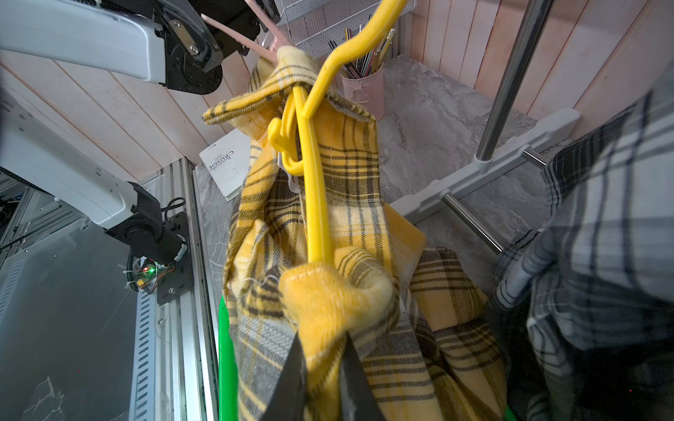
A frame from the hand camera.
the point at (269, 83)-the point at (471, 387) closer to camera = the point at (269, 83)
the point at (187, 167) distance from lens = 703 mm
farther target (the point at (372, 77), the point at (125, 118)) = the point at (125, 118)
the point at (305, 61) distance from viewpoint = 141 mm
the point at (128, 239) distance from lens = 395 mm
true distance the point at (125, 118) to the point at (128, 239) = 375 mm
